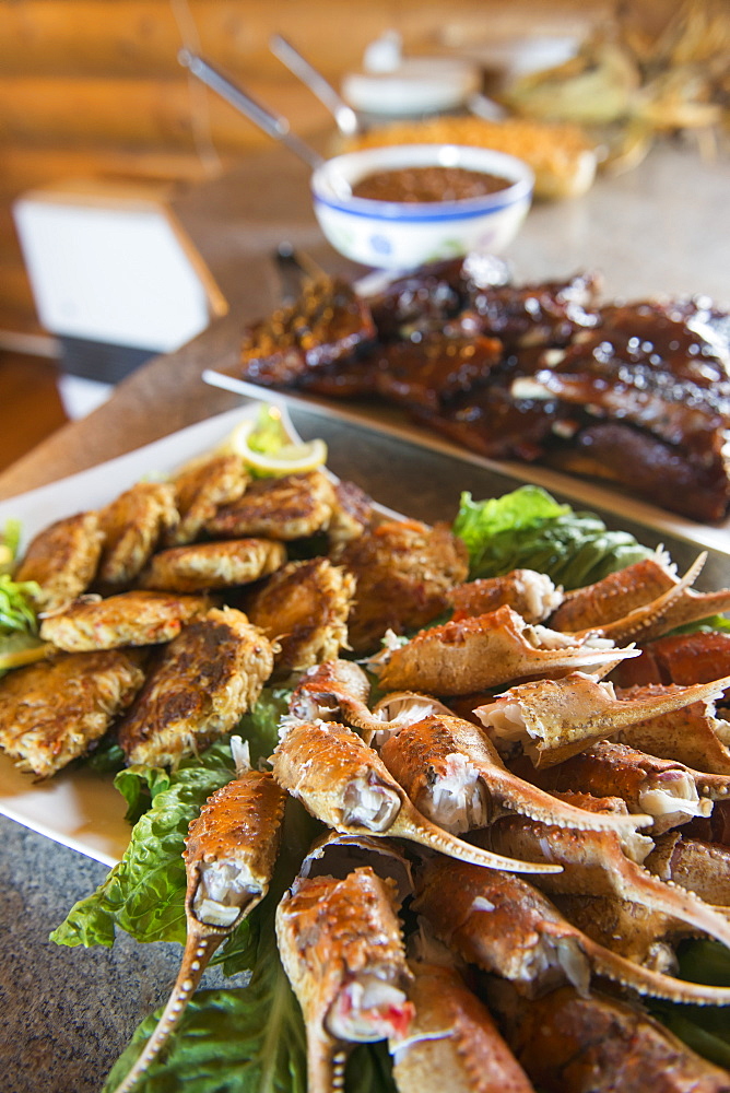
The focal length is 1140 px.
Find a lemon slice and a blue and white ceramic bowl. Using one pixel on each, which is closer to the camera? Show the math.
Lemon slice: pixel (273, 447), depth ~ 57.7 cm
Blue and white ceramic bowl: pixel (419, 219), depth ~ 72.5 cm
Depths: 57.7 < 72.5
Closer: lemon slice
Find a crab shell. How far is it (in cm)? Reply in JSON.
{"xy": [364, 794], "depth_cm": 36.1}
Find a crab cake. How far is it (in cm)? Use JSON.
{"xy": [121, 620], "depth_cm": 45.3}
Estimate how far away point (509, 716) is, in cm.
38.8
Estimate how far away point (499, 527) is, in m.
0.54
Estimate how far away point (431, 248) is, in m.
0.75
